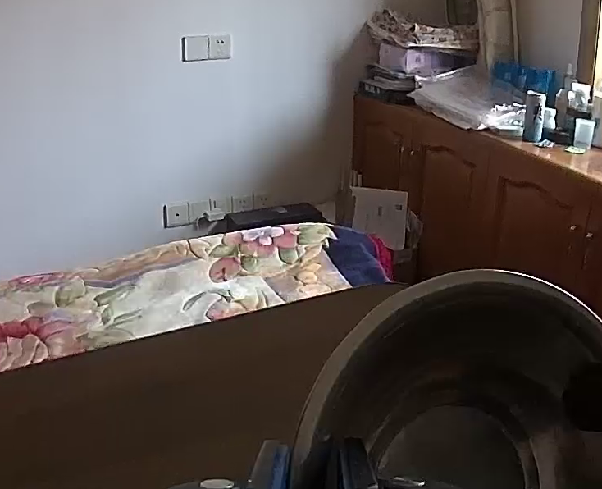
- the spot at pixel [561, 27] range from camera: 1.80 meters.
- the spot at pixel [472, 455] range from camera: 0.19 meters.
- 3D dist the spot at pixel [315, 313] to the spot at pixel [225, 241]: 0.99 meters.
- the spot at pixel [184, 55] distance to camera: 2.00 meters.
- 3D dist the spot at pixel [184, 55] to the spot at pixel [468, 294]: 1.98 meters.
